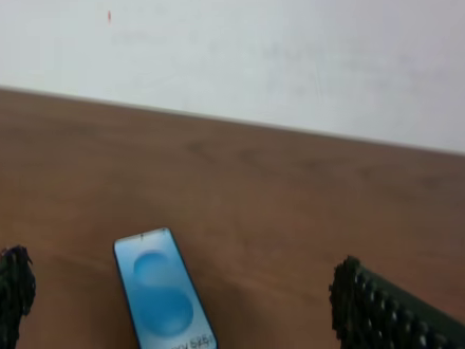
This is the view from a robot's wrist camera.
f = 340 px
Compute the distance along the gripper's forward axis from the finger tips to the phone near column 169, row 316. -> 17.5 centimetres
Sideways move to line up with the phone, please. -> 1.3 centimetres left
